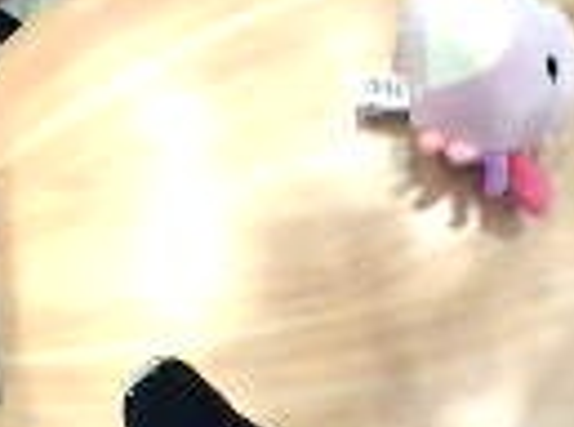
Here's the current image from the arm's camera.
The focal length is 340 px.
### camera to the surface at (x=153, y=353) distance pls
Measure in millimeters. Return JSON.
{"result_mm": 237}

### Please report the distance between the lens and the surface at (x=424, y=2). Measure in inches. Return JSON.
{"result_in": 6.9}

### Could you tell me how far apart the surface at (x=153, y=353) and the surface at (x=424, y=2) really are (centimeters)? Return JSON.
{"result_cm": 30.9}

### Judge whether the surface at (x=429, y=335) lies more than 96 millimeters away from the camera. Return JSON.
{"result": true}

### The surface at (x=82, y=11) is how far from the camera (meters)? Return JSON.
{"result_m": 0.367}

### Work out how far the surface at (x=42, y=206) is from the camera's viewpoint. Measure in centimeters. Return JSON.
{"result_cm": 30.0}

